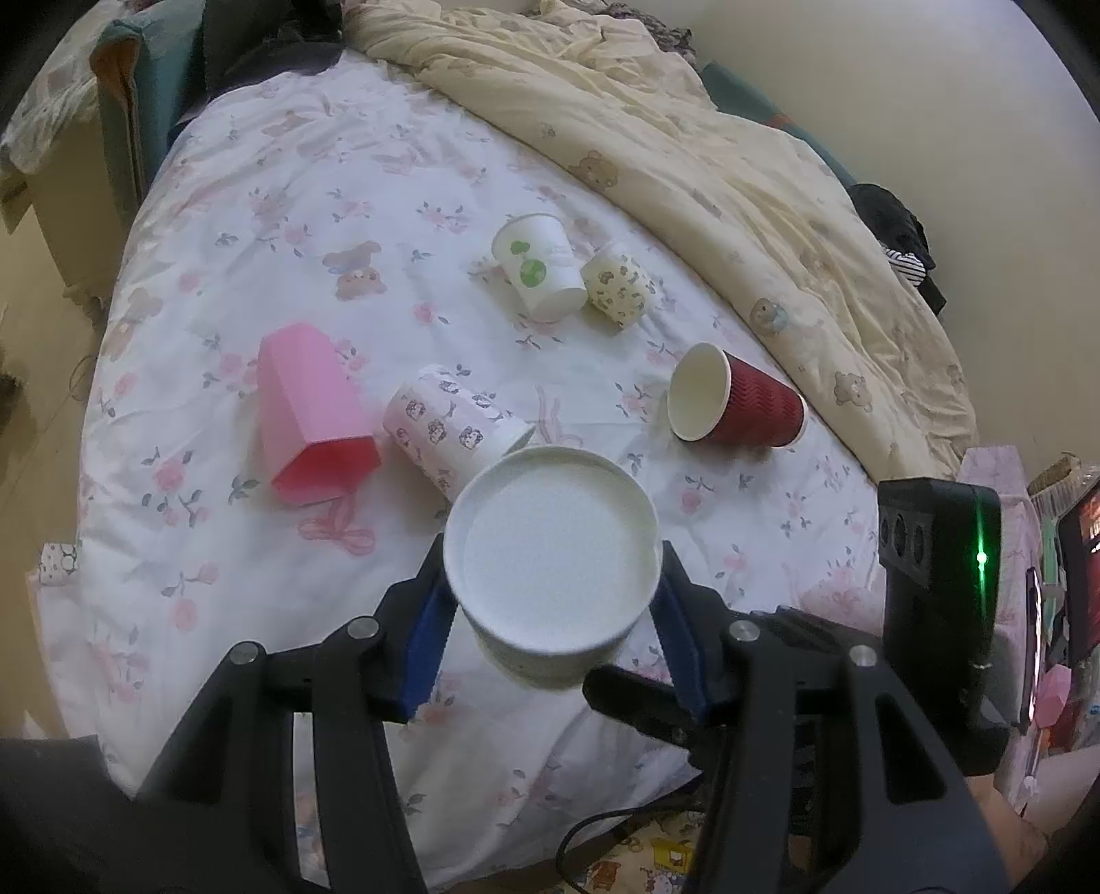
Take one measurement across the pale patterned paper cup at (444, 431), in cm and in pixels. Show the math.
Physical span ≈ 5.6 cm
Edge pixels: (413, 461), (486, 394)
Span in pixels = √((486 - 413)² + (461 - 394)²) = 99 px
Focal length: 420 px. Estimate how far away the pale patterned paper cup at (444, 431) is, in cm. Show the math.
Depth = focal length × physical span / span in pixels = 420 × 5.6 / 99 = 23.8 cm
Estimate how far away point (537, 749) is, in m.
0.198
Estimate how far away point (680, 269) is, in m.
0.478
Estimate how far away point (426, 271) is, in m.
0.335
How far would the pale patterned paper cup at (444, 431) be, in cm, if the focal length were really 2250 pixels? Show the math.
Depth = focal length × physical span / span in pixels = 2250 × 5.6 / 99 = 127.3 cm
